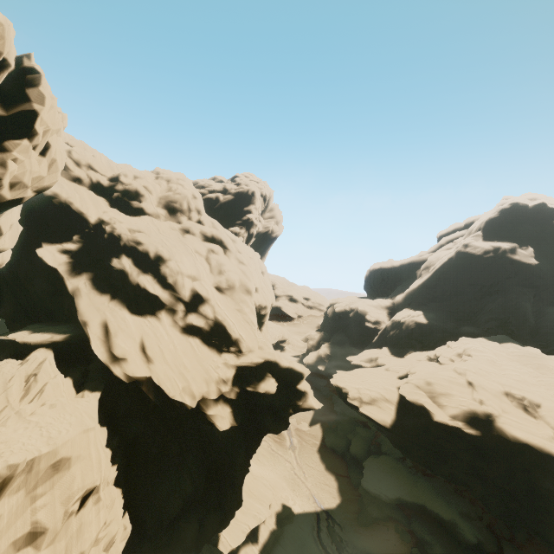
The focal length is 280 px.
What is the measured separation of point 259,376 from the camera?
87.9 feet

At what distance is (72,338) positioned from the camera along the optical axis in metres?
22.5

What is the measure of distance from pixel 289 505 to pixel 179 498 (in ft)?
76.0

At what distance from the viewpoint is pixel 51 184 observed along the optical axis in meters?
17.4

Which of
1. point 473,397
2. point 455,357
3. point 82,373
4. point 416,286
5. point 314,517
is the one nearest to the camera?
point 82,373

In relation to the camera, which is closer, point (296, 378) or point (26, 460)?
point (26, 460)

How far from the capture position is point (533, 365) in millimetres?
38719

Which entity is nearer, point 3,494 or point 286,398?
point 3,494

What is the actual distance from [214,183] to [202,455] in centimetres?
4746

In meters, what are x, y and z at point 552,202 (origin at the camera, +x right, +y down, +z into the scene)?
(71.60, -19.45, 71.94)

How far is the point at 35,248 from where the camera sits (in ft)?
92.2

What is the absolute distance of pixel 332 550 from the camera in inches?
1294

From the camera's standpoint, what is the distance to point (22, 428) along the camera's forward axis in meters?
14.9

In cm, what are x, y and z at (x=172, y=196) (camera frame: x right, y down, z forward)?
(-1476, -1145, 3919)

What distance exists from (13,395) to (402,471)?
147 ft

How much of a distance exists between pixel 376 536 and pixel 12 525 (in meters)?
38.7

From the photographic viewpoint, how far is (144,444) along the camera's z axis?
21453mm

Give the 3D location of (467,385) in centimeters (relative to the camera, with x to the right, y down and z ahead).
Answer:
(2238, 1280, 3262)

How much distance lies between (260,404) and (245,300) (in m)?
11.3

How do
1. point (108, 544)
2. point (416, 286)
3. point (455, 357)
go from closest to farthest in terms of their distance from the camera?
point (108, 544) → point (455, 357) → point (416, 286)

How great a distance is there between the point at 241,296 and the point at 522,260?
57.4m

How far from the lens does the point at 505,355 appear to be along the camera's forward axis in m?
41.0
